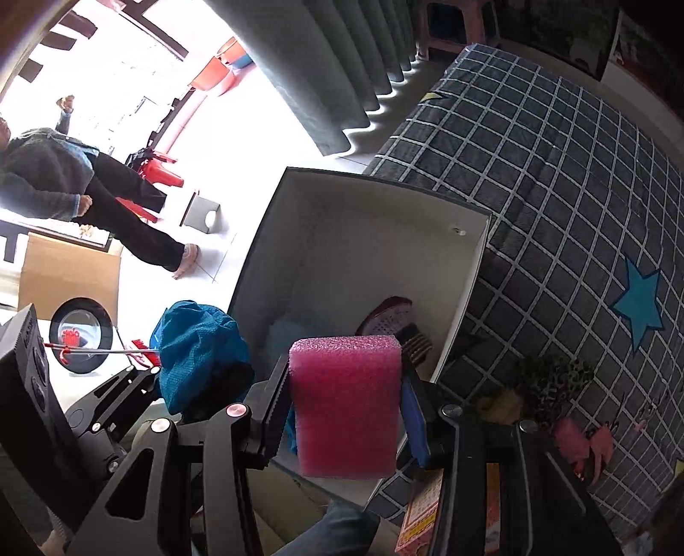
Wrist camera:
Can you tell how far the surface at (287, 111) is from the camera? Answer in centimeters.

113.2 centimeters

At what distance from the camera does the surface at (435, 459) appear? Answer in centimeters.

6.3 centimeters

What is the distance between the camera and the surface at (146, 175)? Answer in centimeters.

113.1 centimeters

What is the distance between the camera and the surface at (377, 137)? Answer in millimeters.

928 millimeters

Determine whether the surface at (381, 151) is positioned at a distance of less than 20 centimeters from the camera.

no

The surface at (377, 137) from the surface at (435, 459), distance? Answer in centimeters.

110.0 centimeters

